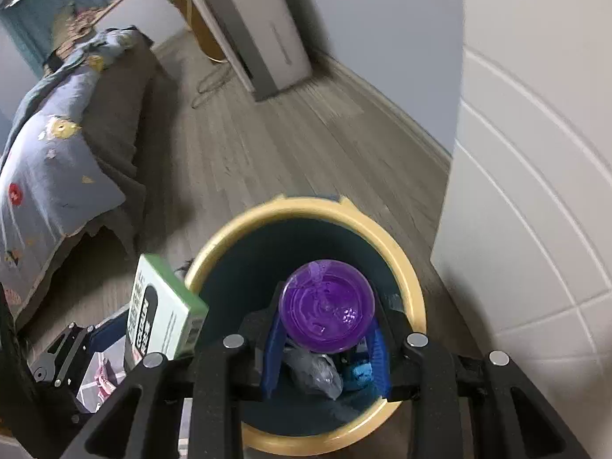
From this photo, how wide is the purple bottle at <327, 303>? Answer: 3.3 centimetres.
